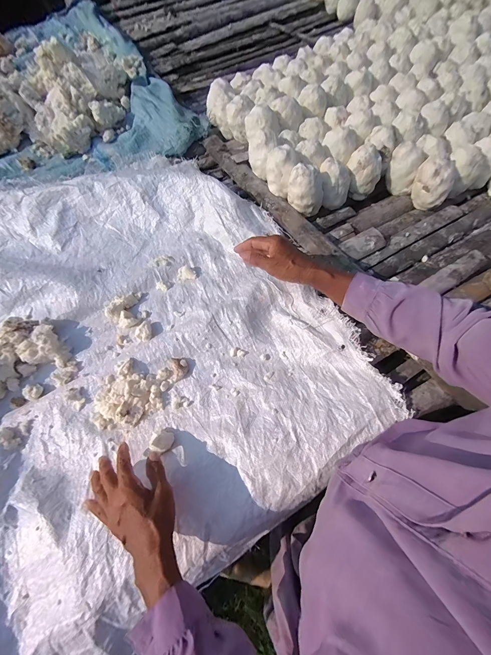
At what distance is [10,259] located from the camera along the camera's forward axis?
2.202ft

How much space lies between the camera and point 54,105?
0.787m

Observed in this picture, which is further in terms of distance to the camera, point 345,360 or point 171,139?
point 171,139

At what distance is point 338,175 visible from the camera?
2.065 feet

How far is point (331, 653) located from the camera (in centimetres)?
16.2

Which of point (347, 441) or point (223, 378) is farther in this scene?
point (223, 378)

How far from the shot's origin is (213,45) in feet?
3.323

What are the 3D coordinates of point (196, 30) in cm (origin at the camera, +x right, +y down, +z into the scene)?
(-17.9, -107.6, 101.8)

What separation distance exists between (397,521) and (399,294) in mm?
287

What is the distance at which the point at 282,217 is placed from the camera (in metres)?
0.644

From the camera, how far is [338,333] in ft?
1.668

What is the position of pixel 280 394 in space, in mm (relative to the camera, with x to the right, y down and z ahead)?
(61, 117, 490)

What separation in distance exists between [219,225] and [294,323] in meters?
0.292

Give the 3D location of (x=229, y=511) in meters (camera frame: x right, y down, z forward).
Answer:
(-0.024, 0.270, 0.412)

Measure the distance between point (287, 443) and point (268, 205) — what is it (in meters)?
0.520

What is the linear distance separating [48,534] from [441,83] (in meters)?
1.230

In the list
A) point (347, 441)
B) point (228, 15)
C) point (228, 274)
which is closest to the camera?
point (347, 441)

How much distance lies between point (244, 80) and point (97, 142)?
1.510 feet

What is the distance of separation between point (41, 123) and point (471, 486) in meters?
1.171

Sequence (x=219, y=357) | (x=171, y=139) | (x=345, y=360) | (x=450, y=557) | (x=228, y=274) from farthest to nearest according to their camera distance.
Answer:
(x=171, y=139) > (x=228, y=274) > (x=219, y=357) > (x=345, y=360) > (x=450, y=557)

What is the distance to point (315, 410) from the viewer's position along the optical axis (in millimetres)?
460

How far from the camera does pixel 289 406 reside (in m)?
0.472

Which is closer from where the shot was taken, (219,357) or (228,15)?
(219,357)
